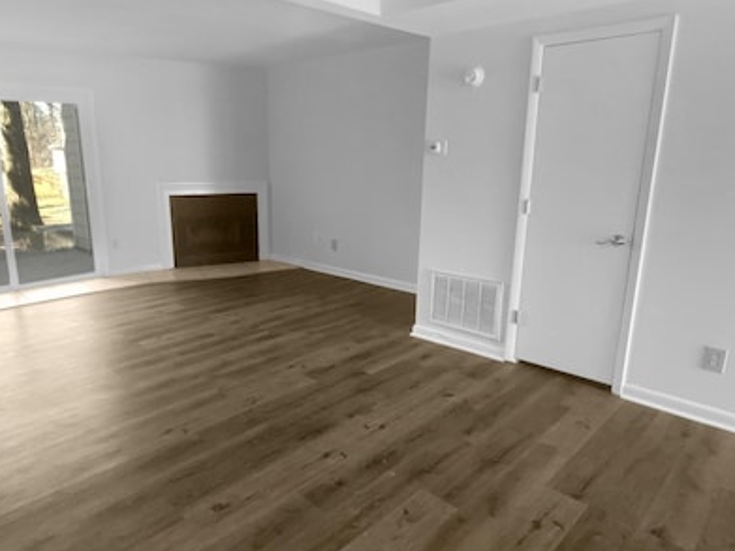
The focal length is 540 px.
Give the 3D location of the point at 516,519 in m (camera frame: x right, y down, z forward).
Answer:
(0.59, 1.00, 2.20)

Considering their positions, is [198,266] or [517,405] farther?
[198,266]

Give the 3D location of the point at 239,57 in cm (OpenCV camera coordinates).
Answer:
(-146, -242, 615)

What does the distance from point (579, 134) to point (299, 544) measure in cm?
284

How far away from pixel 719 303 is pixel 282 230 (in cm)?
522

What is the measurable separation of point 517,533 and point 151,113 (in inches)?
236

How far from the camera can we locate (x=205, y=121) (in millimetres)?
6764

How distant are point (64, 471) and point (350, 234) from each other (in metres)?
4.47

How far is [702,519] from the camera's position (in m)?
2.29

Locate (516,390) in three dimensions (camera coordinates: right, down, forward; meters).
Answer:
(0.92, 0.73, 3.46)

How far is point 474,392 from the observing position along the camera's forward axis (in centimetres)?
341

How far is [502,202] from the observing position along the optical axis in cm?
386

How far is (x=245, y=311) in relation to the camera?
198 inches

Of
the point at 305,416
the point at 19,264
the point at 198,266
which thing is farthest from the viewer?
the point at 198,266

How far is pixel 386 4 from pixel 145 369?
2.78m

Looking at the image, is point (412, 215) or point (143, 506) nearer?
point (143, 506)

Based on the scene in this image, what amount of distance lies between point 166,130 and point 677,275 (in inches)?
219

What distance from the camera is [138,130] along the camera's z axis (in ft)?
20.4

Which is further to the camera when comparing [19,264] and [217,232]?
[217,232]

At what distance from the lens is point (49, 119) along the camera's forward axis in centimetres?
564

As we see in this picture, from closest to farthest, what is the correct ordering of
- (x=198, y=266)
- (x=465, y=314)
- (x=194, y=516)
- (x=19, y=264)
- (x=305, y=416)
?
(x=194, y=516)
(x=305, y=416)
(x=465, y=314)
(x=19, y=264)
(x=198, y=266)

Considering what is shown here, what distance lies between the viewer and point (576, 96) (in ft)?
11.4

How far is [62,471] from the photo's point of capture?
2327 millimetres
